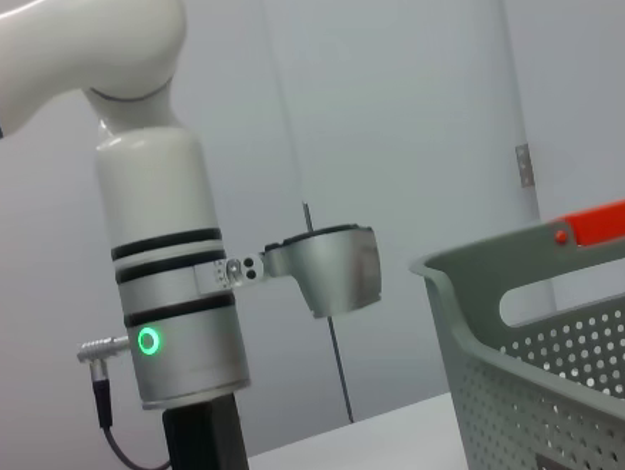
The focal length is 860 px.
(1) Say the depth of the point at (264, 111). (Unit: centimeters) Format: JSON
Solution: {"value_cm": 92.2}
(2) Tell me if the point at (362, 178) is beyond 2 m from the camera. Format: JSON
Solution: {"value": false}
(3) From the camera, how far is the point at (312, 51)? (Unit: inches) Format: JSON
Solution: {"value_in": 36.2}
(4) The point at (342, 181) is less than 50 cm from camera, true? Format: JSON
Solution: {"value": false}
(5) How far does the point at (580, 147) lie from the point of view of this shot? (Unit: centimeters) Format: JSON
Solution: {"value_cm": 82.9}
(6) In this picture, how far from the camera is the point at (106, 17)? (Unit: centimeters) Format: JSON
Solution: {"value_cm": 44.2}
